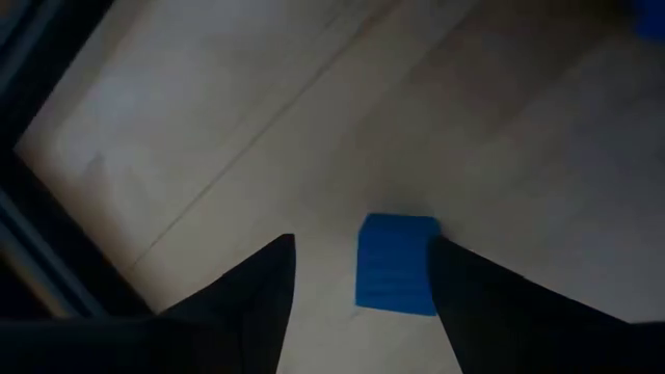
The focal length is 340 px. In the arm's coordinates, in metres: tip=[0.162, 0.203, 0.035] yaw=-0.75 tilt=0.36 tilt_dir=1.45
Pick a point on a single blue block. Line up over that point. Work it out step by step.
Single blue block: at (395, 263)
Where the gripper would land: (370, 241)
Error right in the image ≈ 0.009 m
Error up in the image ≈ -0.007 m
Image right, in the arm's axes = (cos(yaw), sin(yaw)) = (cos(-0.75), sin(-0.75)) = (0.732, -0.682)
Image up, in the arm's axes = (-sin(yaw), cos(yaw)) = (0.682, 0.732)
Move = error right * image right + error up * image up = 0.009 * (0.732, -0.682) + (-0.007) * (0.682, 0.732) = (0.002, -0.011) m
Goal = tip + move = (0.162, 0.203) + (0.002, -0.011) = (0.164, 0.192) m
Length of the move = sqrt(0.002^2 + (-0.011)^2) = 0.011 m
Lined up before the move (within 0.02 m)? 0.011 < 0.02, so yes
